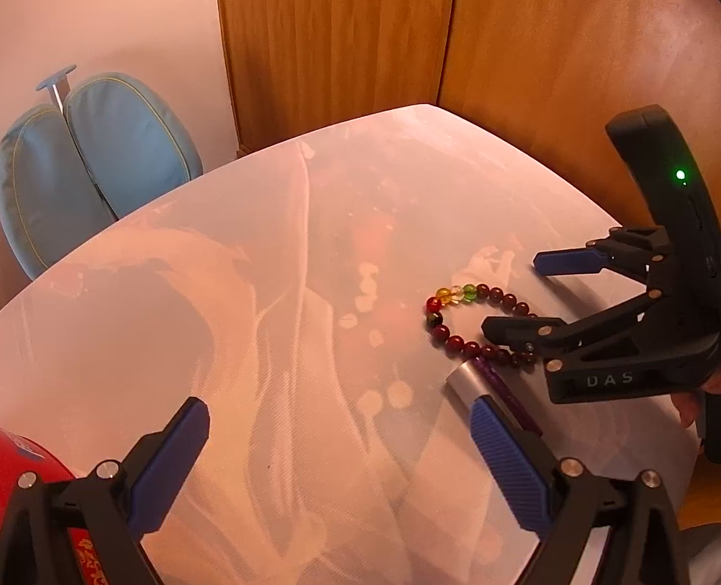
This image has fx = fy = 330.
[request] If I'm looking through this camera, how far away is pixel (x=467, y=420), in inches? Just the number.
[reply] 6.2
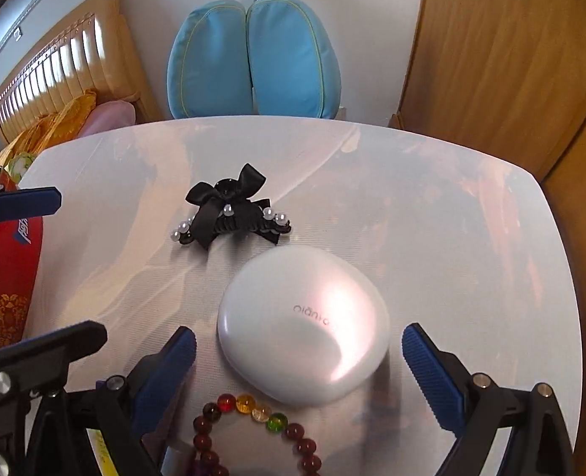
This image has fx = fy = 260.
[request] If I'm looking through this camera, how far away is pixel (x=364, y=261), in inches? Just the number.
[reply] 6.0
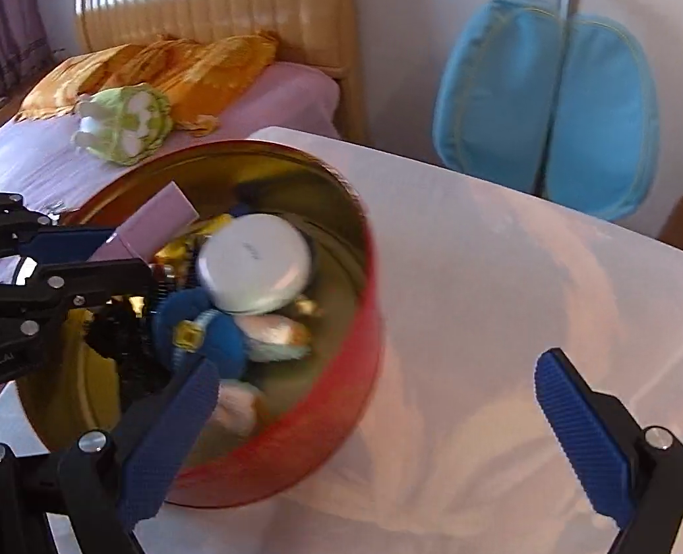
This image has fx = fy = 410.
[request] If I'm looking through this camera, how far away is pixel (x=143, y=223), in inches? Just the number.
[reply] 6.6
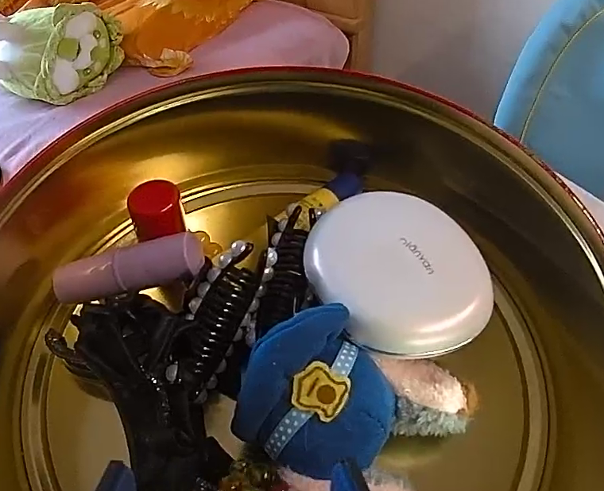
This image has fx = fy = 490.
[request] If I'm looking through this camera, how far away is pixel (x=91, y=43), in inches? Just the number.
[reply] 31.2
